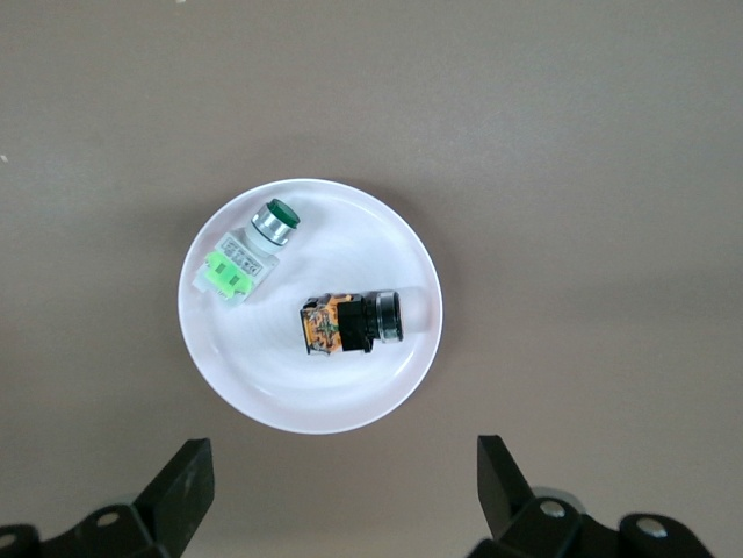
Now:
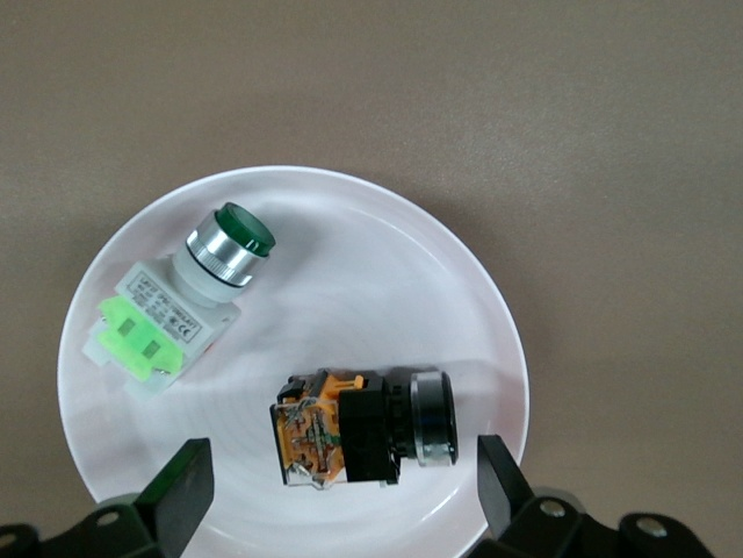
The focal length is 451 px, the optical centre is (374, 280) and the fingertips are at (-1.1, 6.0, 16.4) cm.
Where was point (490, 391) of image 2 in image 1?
[423, 304]
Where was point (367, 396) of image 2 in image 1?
[352, 304]
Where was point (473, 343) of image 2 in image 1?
[413, 277]
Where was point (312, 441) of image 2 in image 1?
[323, 329]
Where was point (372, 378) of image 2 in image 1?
[355, 296]
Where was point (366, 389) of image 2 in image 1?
[352, 301]
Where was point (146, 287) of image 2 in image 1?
[232, 246]
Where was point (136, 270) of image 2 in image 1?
[226, 236]
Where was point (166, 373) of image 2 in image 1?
[242, 293]
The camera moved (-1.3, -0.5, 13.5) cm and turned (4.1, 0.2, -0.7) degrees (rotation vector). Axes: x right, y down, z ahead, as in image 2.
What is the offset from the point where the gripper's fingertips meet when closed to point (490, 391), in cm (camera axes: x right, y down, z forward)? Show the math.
Same point in image 1: (423, 304)
Lens distortion: small
Corrected for the turn = (423, 304) rotated by (-4.1, -0.2, 0.7) degrees = (421, 337)
Disparity in x = 421 - 490 = -69 px
Pixels from centre = 421 - 374 = 47 px
Depth = (focal length · move right - pixels from centre · move ahead) / disparity = (451 · (-1.3) - 47 · 13.5) / (-69) = (-586.3 - 634.5) / (-69) = -1220.8 / (-69) = 17.7 cm
Right of the camera = (x - centre x) · depth / focal length = (490 - 374) · 17.7 / 451 = 4.6 cm
Down from the camera = (y - centre y) · depth / focal length = (391 - 280) · 17.7 / 451 = 4.4 cm
From the fingertips = (right, down, depth) - fingertips = (4.6, 4.4, 17.7) - (-1.1, 6.0, 16.4) = (5.7, -1.6, 1.3) cm
Between the fingers? no
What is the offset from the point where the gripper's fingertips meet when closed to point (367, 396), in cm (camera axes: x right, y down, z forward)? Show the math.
Same point in image 1: (352, 304)
Lens distortion: small
Corrected for the turn = (352, 304) rotated by (-4.1, -0.2, 0.7) degrees = (350, 336)
Disparity in y = 336 - 396 = -60 px
Pixels from centre = 336 - 280 = 56 px
Depth = (focal length · move down - pixels from centre · move ahead) / disparity = (451 · (-0.5) - 56 · 13.5) / (-60) = (-225.5 - 756) / (-60) = -981.5 / (-60) = 16.4 cm
Right of the camera = (x - centre x) · depth / focal length = (367 - 374) · 16.4 / 451 = -0.3 cm
Down from the camera = (y - centre y) · depth / focal length = (396 - 280) · 16.4 / 451 = 4.2 cm
From the fingertips = (right, down, depth) - fingertips = (-0.3, 4.2, 16.4) - (-1.1, 6.0, 16.4) = (0.8, -1.8, 0.0) cm
Between the fingers? maybe
